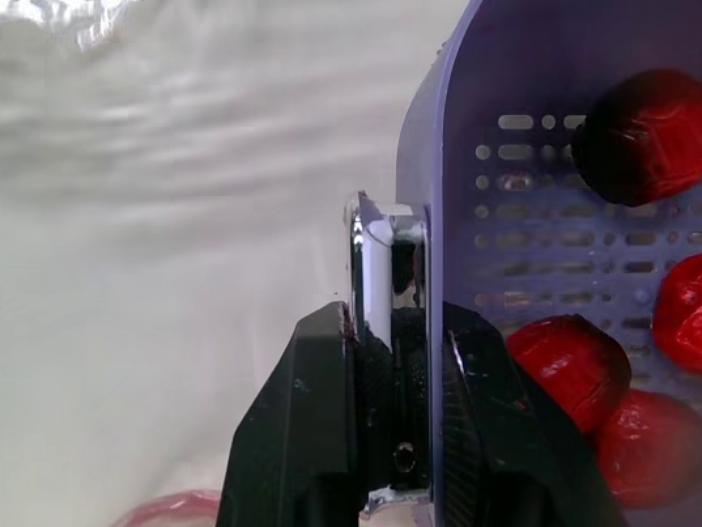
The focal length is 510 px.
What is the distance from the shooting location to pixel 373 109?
5.30 inches

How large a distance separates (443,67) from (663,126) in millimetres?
73

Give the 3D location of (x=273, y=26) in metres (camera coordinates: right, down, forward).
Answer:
(-0.020, -0.061, 0.132)

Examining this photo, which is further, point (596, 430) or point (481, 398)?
point (596, 430)

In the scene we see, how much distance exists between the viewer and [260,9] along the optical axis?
0.433 ft

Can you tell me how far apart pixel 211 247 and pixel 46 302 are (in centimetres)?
4.9

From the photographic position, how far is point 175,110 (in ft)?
0.44

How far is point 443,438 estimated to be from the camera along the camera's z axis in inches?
2.79

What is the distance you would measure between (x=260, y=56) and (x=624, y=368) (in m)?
0.12

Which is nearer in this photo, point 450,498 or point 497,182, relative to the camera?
point 450,498

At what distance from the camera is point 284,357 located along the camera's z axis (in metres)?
0.07

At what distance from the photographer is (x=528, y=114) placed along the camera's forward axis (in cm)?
13.0

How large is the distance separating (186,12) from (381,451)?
0.387 feet

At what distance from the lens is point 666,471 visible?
12.6 cm

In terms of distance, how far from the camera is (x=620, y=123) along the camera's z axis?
0.12 metres

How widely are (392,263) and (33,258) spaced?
0.11 m

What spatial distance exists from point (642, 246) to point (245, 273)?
0.11 meters

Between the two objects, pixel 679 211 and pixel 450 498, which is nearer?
pixel 450 498

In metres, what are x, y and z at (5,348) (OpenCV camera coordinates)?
(-0.097, 0.024, 0.140)

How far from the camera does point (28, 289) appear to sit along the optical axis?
0.14m

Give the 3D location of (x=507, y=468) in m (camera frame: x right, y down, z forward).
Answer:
(0.018, 0.023, 0.057)
